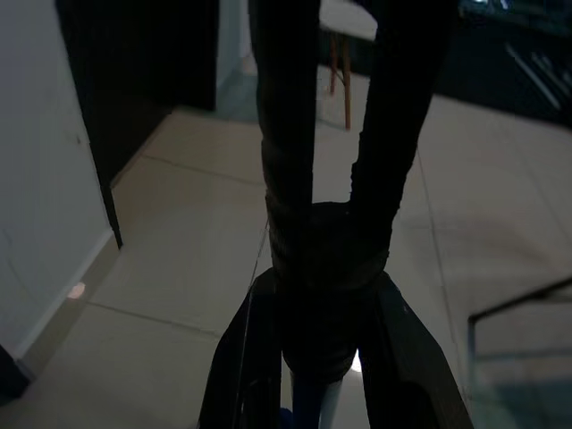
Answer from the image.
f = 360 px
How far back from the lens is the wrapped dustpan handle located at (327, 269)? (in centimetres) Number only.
6.4
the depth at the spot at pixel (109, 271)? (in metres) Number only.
0.856
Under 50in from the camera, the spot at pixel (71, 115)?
Yes
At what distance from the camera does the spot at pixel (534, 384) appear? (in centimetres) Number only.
83.5
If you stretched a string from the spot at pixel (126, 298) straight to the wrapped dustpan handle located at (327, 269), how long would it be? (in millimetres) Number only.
868
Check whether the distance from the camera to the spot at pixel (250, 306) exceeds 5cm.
Yes
